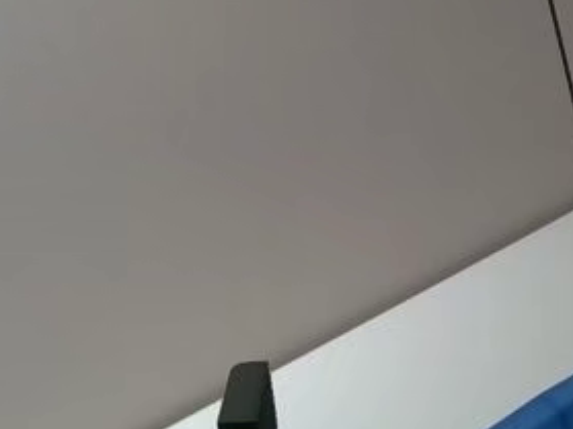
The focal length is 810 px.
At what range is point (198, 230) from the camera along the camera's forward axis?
0.51m

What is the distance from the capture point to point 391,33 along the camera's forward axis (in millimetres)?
520

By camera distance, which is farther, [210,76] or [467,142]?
[467,142]

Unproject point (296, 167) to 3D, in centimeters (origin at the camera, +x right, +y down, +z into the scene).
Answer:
(0.7, -3.1, 52.0)

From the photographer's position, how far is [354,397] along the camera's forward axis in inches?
19.86

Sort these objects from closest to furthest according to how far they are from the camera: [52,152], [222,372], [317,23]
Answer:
[52,152], [317,23], [222,372]

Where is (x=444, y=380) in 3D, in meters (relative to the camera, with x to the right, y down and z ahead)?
(0.094, 0.098, 0.486)

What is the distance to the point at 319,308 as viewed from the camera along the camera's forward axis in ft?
1.81

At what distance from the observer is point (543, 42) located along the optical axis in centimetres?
56.2

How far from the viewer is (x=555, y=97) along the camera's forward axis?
578mm

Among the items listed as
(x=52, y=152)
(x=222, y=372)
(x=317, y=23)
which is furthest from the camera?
(x=222, y=372)

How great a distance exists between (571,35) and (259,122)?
0.811 ft

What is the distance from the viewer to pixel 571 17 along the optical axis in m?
0.56

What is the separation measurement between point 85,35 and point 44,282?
0.460 ft

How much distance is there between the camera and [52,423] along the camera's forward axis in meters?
0.51

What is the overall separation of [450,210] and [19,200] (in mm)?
282

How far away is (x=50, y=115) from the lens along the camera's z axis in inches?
18.10

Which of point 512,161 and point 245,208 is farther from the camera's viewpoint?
point 512,161

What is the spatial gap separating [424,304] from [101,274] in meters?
0.22

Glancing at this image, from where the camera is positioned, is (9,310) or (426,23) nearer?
(9,310)

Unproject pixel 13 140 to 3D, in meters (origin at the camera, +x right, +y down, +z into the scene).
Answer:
(-0.146, -0.041, 0.456)

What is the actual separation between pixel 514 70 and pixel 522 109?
30 millimetres

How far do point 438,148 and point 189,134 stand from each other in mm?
174
